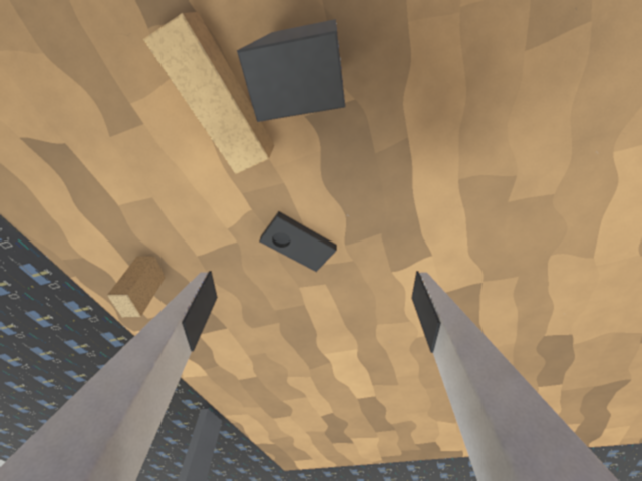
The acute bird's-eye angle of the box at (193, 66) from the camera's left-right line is 65°.
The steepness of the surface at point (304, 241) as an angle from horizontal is 0°.
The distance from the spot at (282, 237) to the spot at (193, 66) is 14 cm.
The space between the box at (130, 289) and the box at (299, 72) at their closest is 20 cm.
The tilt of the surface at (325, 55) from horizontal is 0°.
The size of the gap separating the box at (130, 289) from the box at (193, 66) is 14 cm.
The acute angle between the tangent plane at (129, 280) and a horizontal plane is 90°.
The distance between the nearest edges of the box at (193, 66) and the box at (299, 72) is 3 cm.
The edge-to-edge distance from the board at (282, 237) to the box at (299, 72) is 10 cm.
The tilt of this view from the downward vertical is 38°.
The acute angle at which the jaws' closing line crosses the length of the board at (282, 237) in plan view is 35°.
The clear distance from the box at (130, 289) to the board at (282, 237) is 11 cm.
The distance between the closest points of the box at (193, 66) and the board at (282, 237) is 5 cm.
